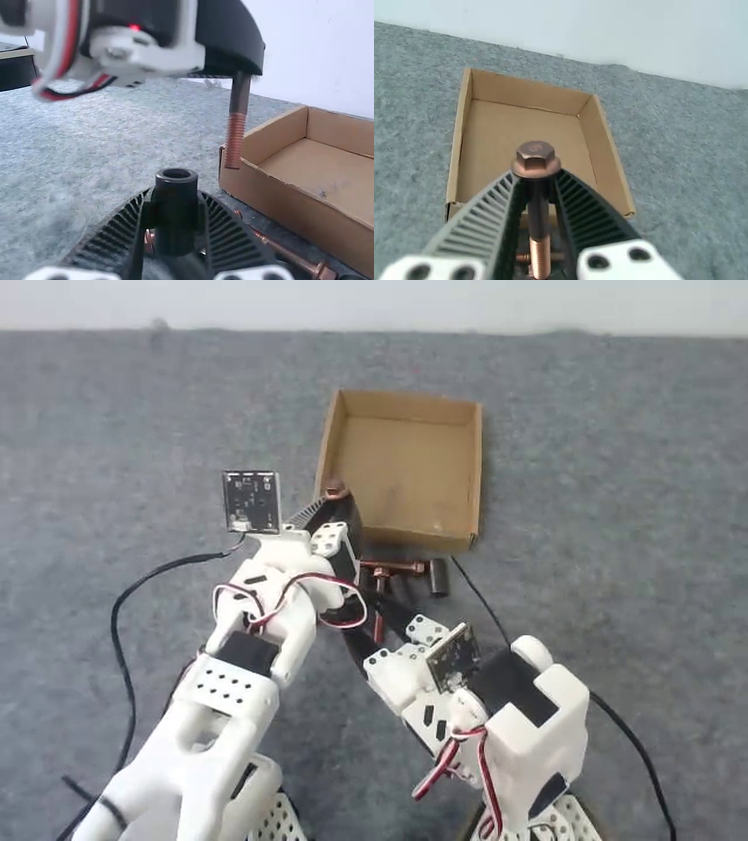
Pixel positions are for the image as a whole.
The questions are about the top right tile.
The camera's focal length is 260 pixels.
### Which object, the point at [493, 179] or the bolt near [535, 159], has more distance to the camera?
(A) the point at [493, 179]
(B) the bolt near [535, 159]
A

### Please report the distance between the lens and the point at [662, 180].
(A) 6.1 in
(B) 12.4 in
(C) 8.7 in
B

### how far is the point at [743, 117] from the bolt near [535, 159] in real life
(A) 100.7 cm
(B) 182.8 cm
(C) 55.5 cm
C

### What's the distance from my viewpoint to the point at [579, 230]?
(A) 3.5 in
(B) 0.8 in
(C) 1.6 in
A

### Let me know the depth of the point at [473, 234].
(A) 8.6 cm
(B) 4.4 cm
A

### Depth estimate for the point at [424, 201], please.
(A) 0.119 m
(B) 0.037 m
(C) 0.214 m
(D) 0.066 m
C

